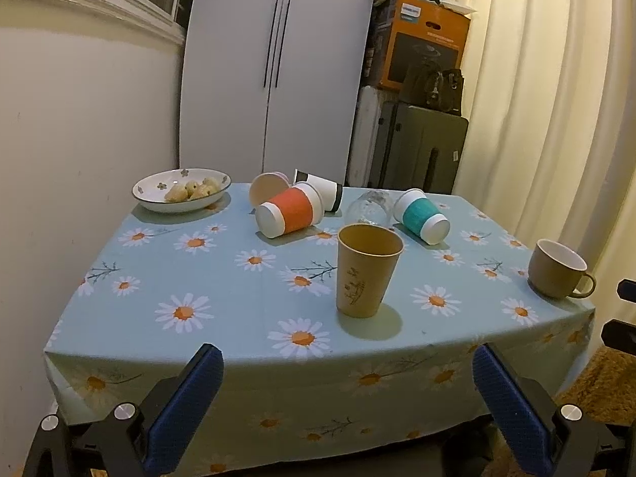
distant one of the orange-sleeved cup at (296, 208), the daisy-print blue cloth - The orange-sleeved cup.
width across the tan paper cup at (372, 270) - 5.7cm.
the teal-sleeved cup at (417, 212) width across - 6.4cm.
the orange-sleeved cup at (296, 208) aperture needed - 6.4cm.
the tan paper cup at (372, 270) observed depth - 30.8cm.
